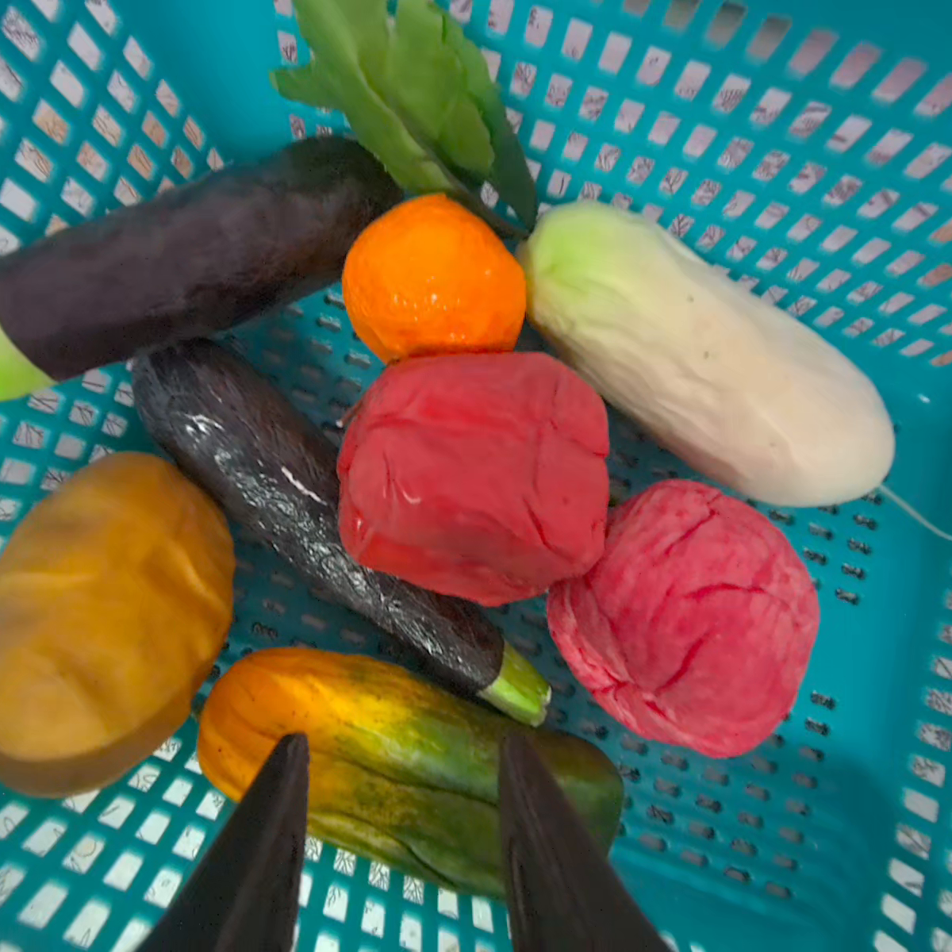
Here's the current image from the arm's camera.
Query: Name the horizontal side of the teal basket at (916, 163), as seen in the picture, where the gripper is.
[A] right
[B] left
Result: B
Query: If the gripper heads right from where it is now, is it moving away from the food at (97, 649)?
[A] No
[B] Yes
Result: B
Query: With the dark eggplant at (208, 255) as the goal, is the required motion of the teal basket at (916, 163) to the left or to the right in the image?
[A] right
[B] left
Result: B
Query: In the image, going from the dark eggplant to the food, is the direction up or down?
[A] up
[B] down
Result: B
Query: If the food were slid to the teal basket at (916, 163), which way would it move in the image, down or up?
[A] up
[B] down
Result: A
